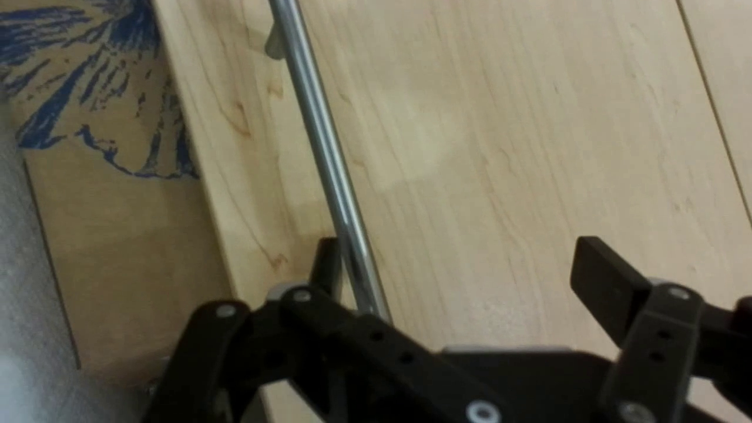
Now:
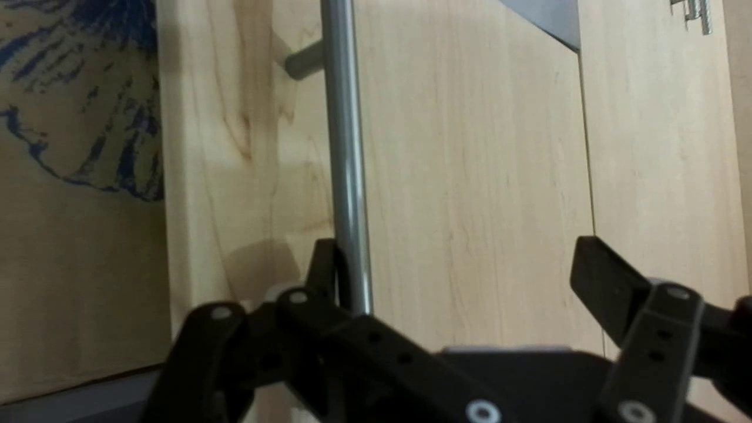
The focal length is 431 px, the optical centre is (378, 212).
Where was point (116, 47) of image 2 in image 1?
[150, 56]
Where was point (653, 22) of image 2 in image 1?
out of view
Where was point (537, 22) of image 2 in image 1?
out of view
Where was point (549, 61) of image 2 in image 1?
out of view
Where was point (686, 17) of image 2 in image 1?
out of view
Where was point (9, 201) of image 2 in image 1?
[100, 200]
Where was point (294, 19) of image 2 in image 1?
out of view
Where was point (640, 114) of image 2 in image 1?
out of view
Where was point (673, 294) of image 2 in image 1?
on the gripper
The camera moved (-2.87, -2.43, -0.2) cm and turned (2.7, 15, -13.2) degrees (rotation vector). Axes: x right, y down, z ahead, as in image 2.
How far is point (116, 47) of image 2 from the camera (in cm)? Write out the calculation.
Match in image 1: (150, 56)
Lens distortion: small
Corrected for the turn = (150, 56) rotated by (-2.7, -15, 13.2) degrees = (37, -18)
Disparity in x = 37 - 116 = -79 px
Pixels from centre = 37 - 378 = -341 px
Depth = (focal length * move right - pixels from centre * move ahead) / disparity = (431 * (-2.87) - (-341) * (-0.2)) / (-79) = (-1236.97 - 68.2) / (-79) = -1305.17 / (-79) = 16.5 cm
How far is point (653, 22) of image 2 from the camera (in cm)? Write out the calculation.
Match in image 1: out of view, so can't triangulate
Depth by eye: about 58.0 cm
